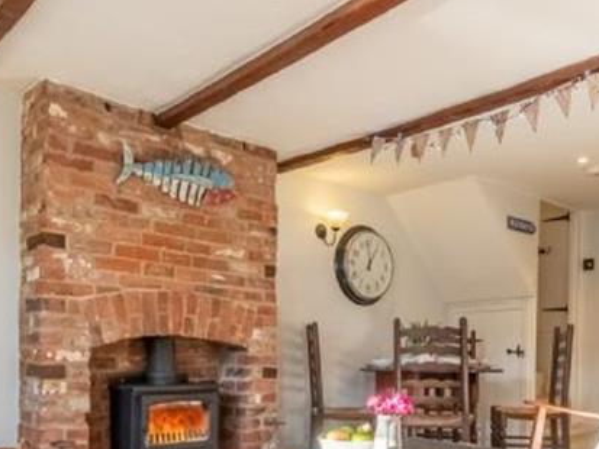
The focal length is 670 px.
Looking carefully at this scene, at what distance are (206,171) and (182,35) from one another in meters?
1.14

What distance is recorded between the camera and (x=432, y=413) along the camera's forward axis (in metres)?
3.97

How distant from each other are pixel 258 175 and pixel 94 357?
1.45 metres

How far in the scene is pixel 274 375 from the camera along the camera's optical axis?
413 cm

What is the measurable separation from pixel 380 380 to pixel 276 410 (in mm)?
1095

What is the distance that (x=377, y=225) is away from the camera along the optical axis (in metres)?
5.60

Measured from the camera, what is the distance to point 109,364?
12.7ft

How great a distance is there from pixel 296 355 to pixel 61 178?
217cm

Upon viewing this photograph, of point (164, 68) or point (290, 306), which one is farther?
point (290, 306)

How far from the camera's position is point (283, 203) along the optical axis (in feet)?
16.5

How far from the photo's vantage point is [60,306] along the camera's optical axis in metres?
3.39

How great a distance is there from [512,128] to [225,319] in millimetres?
2050

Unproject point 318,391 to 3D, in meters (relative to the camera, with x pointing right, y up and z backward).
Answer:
(0.14, -1.15, -4.48)

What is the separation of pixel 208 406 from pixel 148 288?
0.74 meters

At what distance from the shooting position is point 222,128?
410 cm

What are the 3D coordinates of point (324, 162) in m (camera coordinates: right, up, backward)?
(0.19, 0.41, -4.78)

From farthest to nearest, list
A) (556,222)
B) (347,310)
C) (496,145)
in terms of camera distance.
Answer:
1. (556,222)
2. (347,310)
3. (496,145)

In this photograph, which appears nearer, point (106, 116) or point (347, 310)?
point (106, 116)

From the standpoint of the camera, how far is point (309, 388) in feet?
15.8

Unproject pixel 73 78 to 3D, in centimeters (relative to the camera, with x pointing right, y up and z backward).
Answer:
(-107, 68, -351)

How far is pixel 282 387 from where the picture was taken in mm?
4815

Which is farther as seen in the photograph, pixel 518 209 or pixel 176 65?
pixel 518 209

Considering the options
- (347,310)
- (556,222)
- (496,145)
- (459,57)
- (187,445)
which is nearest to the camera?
(459,57)
